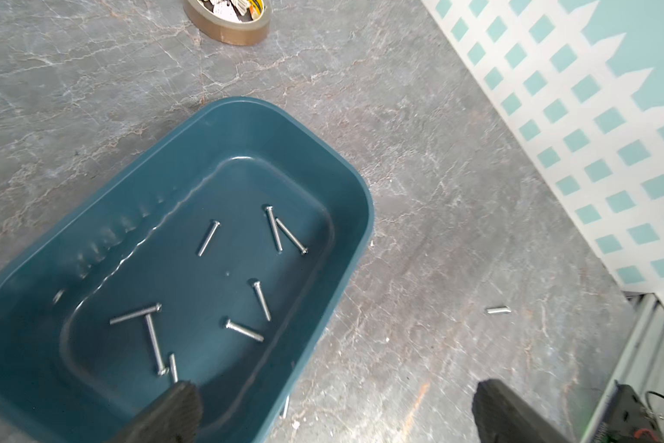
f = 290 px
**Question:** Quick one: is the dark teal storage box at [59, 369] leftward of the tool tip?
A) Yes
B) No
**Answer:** A) Yes

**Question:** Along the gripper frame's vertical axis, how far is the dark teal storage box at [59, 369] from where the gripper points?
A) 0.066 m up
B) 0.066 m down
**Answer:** B) 0.066 m down

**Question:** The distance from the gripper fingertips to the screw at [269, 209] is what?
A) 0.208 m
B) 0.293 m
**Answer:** A) 0.208 m

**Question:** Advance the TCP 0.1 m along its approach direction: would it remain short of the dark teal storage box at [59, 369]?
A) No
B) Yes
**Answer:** A) No

